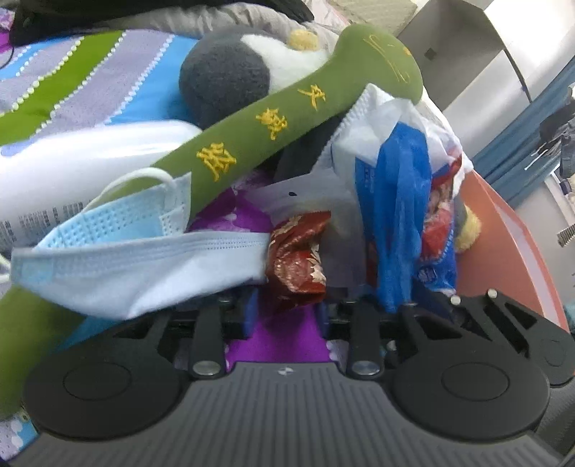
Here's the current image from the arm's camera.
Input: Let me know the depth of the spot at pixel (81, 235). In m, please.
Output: 0.067
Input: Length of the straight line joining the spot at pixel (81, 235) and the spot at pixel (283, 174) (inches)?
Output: 5.9
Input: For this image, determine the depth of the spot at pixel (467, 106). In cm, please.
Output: 148.0
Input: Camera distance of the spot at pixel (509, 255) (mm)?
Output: 186
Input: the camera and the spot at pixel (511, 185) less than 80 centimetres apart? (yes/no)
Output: no
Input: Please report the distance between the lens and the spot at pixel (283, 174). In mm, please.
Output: 197
